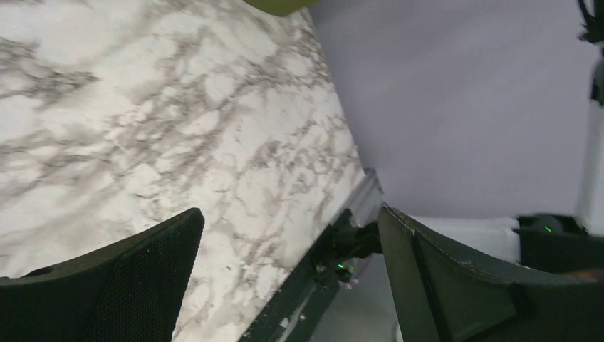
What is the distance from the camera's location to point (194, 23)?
1.495ft

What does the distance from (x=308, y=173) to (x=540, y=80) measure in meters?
0.518

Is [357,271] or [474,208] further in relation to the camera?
[474,208]

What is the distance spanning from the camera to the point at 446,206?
845mm

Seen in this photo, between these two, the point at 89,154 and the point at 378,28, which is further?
the point at 378,28

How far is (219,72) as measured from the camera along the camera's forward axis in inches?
18.95

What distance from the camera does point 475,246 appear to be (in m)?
0.495

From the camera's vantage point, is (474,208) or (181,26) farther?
(474,208)

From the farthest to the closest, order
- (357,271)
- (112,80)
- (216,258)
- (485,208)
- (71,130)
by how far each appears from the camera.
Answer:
(485,208) > (357,271) > (216,258) > (112,80) > (71,130)

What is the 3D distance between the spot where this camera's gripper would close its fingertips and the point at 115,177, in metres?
0.272

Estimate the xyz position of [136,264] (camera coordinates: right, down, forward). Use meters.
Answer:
(-0.049, 0.026, 0.089)

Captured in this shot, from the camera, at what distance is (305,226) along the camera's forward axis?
60.5 centimetres

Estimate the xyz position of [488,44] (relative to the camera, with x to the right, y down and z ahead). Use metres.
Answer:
(0.388, -0.274, 0.644)

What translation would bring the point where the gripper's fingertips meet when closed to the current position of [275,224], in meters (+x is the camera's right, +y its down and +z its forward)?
(-0.044, 0.067, 0.385)

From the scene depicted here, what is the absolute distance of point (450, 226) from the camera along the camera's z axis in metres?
0.528

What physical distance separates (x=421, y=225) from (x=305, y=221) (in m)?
0.497

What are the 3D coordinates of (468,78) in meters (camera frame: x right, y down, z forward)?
(0.368, -0.216, 0.690)

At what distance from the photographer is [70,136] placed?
30.6 cm

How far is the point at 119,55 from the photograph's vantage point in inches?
14.09

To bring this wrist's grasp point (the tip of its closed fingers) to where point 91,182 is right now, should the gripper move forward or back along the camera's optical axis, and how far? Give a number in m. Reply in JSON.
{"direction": "forward", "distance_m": 0.166}

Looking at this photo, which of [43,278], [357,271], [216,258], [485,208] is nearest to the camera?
[43,278]

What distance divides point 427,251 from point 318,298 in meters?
0.542

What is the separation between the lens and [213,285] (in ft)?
1.357

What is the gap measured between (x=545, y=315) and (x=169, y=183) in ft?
1.295

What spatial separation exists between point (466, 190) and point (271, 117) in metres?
0.557

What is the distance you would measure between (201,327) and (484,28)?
2.464 feet

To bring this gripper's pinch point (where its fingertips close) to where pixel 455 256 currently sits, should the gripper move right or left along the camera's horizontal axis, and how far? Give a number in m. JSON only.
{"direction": "right", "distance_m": 0.049}
